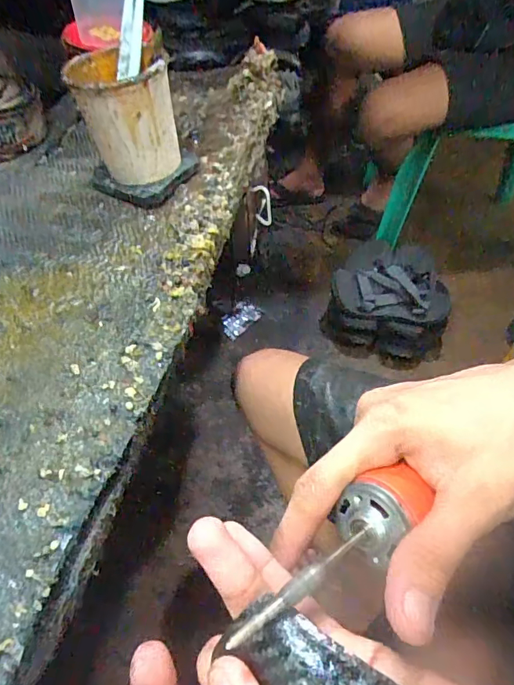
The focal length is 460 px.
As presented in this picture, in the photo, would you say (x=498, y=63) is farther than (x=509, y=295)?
No

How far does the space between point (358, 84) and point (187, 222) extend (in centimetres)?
89.1

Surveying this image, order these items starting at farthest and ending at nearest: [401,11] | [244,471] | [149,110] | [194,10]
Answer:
1. [401,11]
2. [244,471]
3. [194,10]
4. [149,110]

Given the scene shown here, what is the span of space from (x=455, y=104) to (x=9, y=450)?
1115mm

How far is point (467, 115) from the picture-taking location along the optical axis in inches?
41.00

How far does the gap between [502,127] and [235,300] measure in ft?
2.50

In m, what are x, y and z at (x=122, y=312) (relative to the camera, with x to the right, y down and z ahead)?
(-0.115, -0.026, 0.390)

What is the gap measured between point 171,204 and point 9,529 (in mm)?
327

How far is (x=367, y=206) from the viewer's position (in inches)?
57.73

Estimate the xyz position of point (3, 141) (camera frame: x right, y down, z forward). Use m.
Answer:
(-0.283, -0.224, 0.510)

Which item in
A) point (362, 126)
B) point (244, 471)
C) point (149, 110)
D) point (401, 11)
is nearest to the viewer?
point (149, 110)

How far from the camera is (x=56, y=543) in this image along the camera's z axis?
27.2 cm

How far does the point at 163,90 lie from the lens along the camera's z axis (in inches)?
16.46

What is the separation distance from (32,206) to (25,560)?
0.35 m

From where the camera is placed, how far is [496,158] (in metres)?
1.23

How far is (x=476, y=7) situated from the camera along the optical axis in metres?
0.93

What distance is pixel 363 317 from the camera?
42.03 inches

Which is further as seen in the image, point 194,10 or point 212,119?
point 194,10

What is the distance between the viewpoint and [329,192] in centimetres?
149.4

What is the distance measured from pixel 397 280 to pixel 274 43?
1.886 feet

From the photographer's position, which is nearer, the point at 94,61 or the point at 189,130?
the point at 94,61

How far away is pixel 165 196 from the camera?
471 millimetres

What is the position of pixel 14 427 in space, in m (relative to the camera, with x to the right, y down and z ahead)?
(-0.170, 0.060, 0.322)
